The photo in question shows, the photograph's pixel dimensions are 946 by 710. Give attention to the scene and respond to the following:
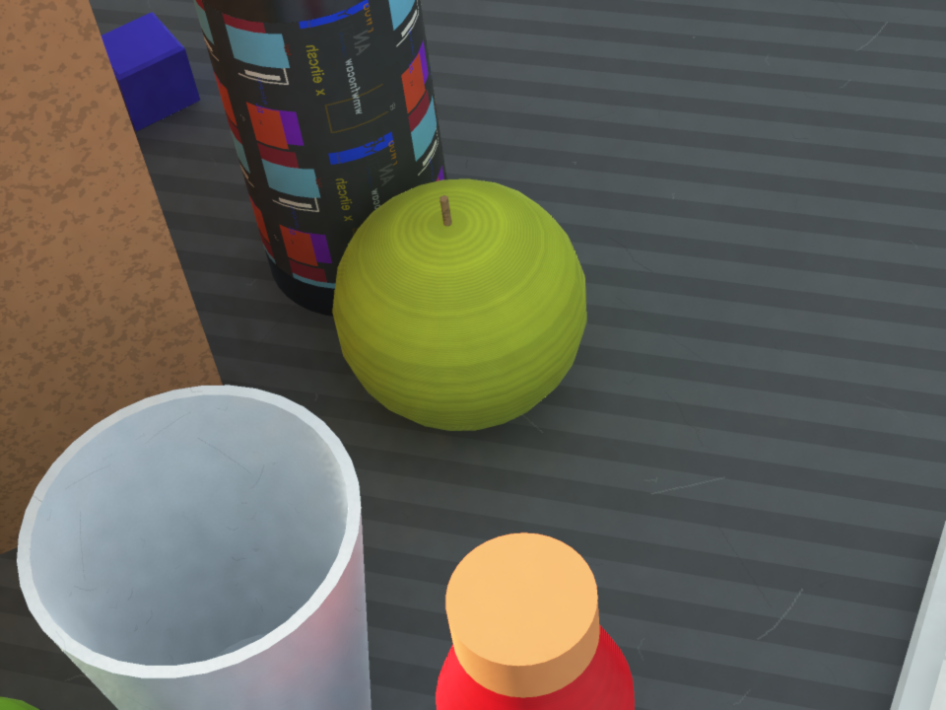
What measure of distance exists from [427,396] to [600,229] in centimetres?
12.1

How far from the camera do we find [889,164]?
563 millimetres

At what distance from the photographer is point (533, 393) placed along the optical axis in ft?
1.556

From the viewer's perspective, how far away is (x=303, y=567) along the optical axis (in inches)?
17.14

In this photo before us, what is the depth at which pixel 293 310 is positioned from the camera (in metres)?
0.546

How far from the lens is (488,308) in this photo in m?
0.454

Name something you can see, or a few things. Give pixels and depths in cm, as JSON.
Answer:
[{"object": "block", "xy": [150, 70], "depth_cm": 59.5}]

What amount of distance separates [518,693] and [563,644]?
1.5 centimetres

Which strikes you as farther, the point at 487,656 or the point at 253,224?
the point at 253,224

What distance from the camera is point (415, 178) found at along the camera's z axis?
507mm

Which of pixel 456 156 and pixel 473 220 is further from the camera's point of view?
pixel 456 156

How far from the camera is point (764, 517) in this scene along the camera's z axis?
47.5cm

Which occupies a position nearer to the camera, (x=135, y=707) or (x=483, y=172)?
(x=135, y=707)

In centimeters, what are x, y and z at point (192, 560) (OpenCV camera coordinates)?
(-7.6, 5.6, 43.3)

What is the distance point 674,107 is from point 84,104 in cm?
26.6

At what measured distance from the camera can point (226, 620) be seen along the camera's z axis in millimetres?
453

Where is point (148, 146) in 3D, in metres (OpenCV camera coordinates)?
(-0.124, -0.079, 0.606)

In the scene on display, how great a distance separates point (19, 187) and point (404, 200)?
0.401 ft
